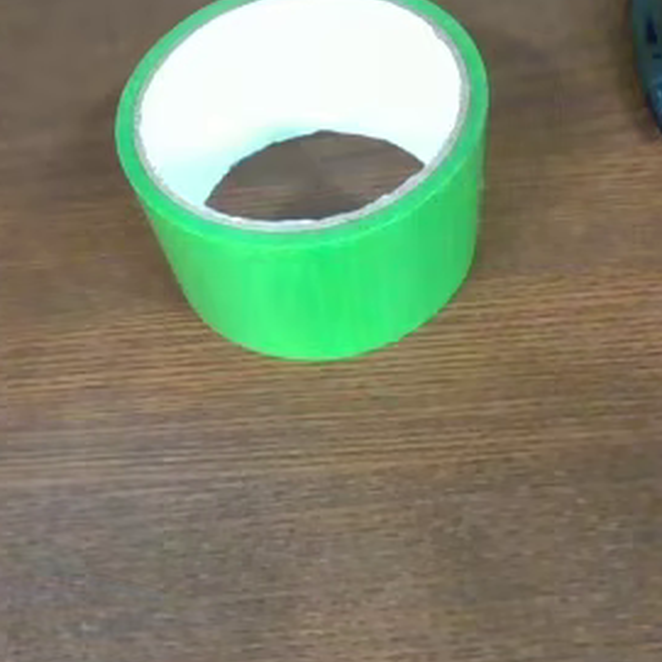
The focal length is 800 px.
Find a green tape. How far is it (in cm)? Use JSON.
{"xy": [311, 57], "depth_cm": 22.3}
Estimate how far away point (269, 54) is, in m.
0.220
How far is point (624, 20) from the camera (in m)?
0.256
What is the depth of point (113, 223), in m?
0.242
